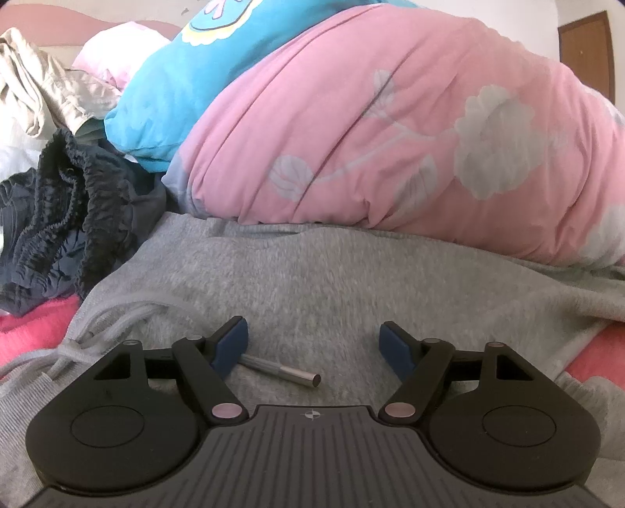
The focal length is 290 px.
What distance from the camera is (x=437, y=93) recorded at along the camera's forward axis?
0.21 meters

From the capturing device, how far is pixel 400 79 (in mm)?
212

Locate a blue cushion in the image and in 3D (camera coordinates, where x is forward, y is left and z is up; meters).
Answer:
[187,77], at (0.228, 0.125, 0.177)

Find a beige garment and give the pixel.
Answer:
[42,90]

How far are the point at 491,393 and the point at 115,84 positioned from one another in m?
0.60

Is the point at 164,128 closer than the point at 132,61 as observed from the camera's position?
Yes

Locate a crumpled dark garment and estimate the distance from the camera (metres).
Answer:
[66, 219], 0.160 metres

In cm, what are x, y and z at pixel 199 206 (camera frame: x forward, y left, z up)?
(26.6, 11.2, 5.0)

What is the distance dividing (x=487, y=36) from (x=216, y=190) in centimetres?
34.5

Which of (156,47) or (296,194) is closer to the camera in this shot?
(296,194)

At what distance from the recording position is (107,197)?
0.17m

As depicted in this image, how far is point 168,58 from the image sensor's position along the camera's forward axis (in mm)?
230

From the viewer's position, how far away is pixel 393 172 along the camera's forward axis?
0.801ft

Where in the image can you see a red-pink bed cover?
[27,332]

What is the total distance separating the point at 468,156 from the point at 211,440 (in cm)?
27.4

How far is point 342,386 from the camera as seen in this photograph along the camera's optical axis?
0.13m

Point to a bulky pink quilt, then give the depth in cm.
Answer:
(390,129), 23.6 cm

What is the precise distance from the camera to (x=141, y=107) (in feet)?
0.84

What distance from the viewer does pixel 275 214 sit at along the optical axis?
25.8 cm

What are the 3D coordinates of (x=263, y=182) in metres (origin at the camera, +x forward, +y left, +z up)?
(0.242, 0.043, 0.065)

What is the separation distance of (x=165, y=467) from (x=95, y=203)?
19.0cm

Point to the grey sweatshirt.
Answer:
(313, 281)

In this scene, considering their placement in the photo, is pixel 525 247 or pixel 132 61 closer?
pixel 525 247
